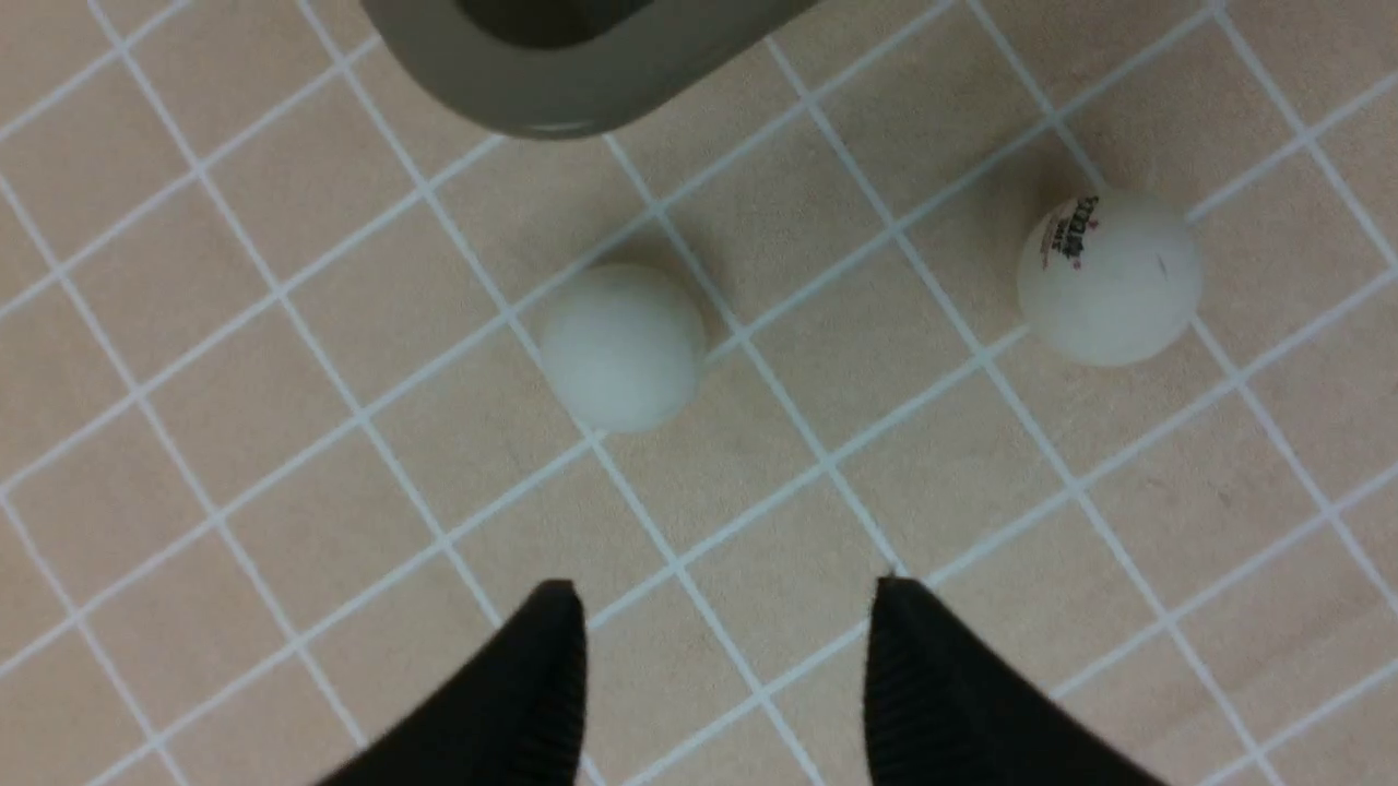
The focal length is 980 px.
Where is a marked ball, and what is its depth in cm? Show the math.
Pixel: (1109, 278)
Edges: (1109, 191), (1109, 366)
Span in pixels = 366 − 191 = 175 px
Actual span ≈ 3.8 cm
Depth = focal length × actual span ÷ span in pixels = 980 × 3.8 ÷ 175 = 21.3 cm
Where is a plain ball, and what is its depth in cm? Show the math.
Pixel: (622, 346)
Edges: (571, 279), (674, 413)
Span in pixels = √((674 − 571)² + (413 − 279)²) = 169 px
Actual span ≈ 3.9 cm
Depth = focal length × actual span ÷ span in pixels = 980 × 3.9 ÷ 169 = 22.6 cm
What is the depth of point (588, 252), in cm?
25.5
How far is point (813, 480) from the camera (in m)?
0.25
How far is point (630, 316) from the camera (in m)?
0.22
